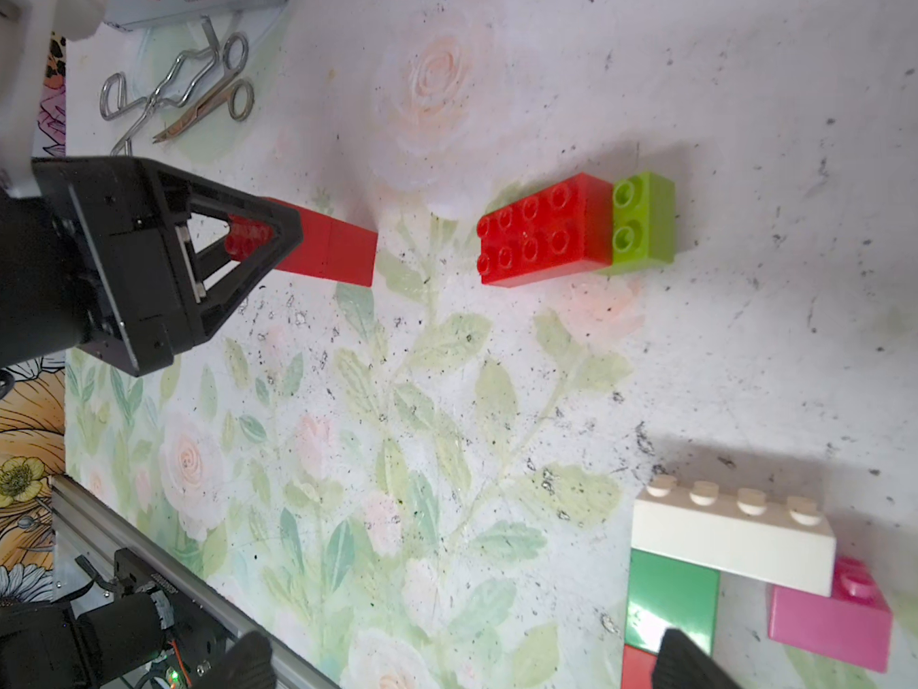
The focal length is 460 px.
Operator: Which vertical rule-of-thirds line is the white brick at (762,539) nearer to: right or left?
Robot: Right
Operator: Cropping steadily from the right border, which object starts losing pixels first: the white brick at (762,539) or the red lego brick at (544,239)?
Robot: The white brick
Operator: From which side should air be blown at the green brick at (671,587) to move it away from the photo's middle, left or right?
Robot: Left
